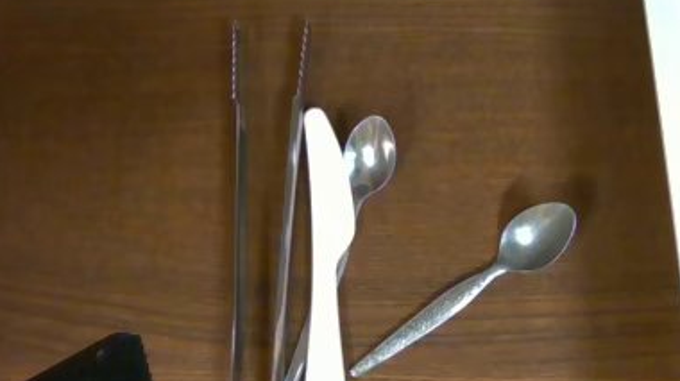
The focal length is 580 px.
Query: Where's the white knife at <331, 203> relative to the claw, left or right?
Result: left
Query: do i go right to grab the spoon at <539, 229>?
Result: Yes
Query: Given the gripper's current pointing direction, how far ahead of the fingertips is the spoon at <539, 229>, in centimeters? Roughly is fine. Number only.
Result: 16
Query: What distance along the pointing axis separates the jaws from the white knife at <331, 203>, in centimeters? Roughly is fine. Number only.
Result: 19
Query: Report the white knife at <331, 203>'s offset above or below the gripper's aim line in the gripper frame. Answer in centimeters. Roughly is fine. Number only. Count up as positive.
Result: -8
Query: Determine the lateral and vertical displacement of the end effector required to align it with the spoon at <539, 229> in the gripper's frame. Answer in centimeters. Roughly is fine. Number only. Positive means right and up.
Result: (5, -8)
